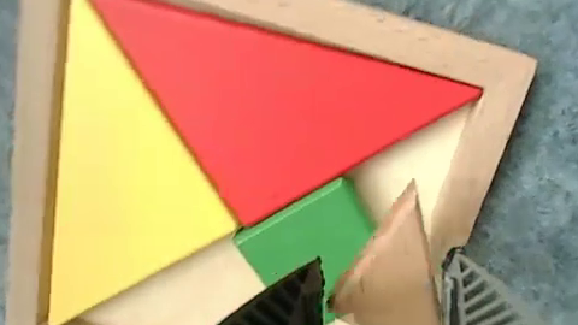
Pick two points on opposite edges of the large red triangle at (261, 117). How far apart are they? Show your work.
Physical size ≈ 4.7 cm
Edge pixels: (236, 214), (284, 35)
Size in the image = √((284 − 236)² + (214 − 35)²) = 185 px
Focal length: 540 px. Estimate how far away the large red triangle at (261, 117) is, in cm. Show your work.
Depth = focal length × physical size ÷ size in the image = 540 × 4.7 ÷ 185 = 13.7 cm
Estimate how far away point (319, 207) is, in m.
0.140
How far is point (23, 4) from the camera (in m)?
0.129
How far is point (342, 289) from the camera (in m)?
0.123
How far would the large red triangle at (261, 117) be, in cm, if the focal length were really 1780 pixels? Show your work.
Depth = focal length × physical size ÷ size in the image = 1780 × 4.7 ÷ 185 = 45.2 cm
